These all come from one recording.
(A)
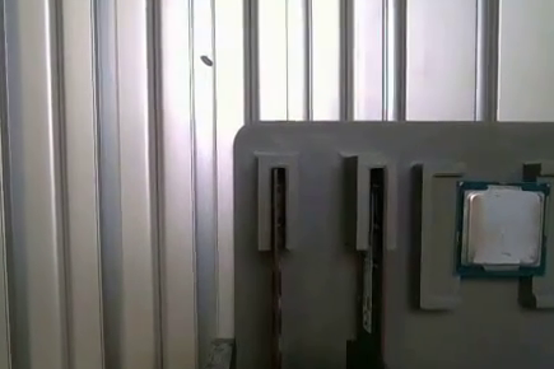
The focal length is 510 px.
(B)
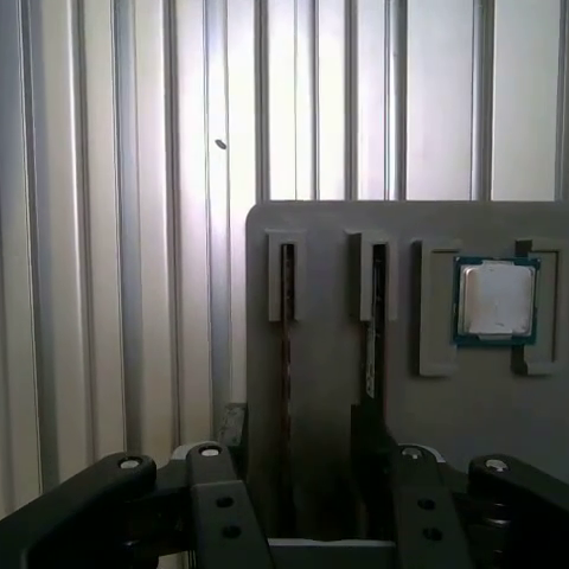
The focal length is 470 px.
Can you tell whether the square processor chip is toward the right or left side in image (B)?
right
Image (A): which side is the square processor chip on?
right
